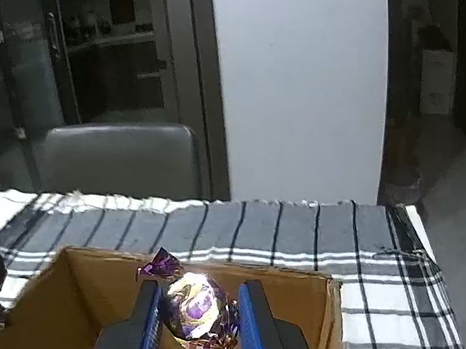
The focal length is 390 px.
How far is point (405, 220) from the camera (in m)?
0.542
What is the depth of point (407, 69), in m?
2.958
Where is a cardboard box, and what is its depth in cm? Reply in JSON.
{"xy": [85, 291], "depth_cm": 34.1}
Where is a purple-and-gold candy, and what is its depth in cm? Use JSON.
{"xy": [199, 313], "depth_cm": 11.5}
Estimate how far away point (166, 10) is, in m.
1.475
